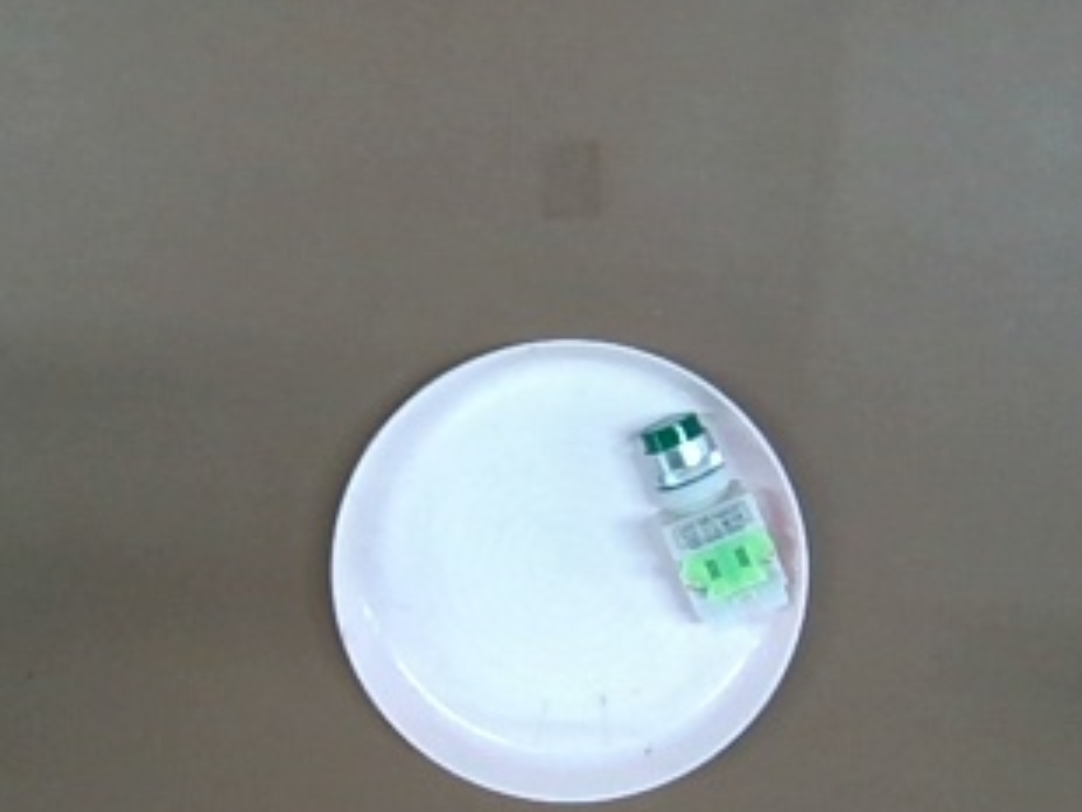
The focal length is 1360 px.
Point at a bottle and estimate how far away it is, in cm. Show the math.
Position in the image: (723, 554)
Opposite edges: (670, 419), (748, 614)
Size in the image = √((748 - 670)² + (614 - 419)²) = 210 px
True size ≈ 8.2 cm
Depth = focal length · true size / size in the image = 1360 · 8.2 / 210 = 53.1 cm
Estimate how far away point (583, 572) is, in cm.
53.8
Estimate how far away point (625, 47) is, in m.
0.51
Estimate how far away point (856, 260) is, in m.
0.52
